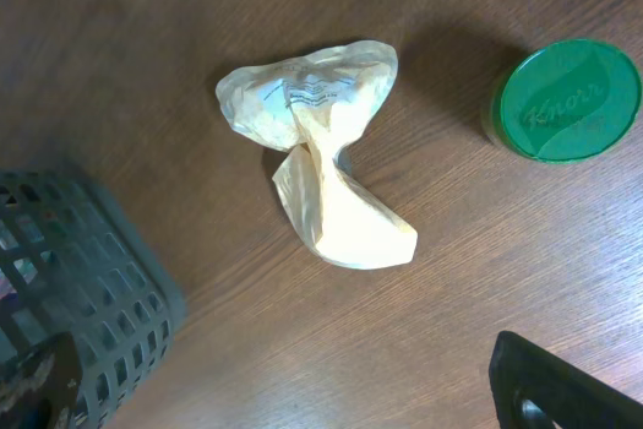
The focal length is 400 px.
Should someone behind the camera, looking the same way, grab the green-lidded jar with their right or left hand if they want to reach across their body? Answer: left
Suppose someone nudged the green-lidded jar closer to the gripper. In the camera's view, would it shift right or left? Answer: left
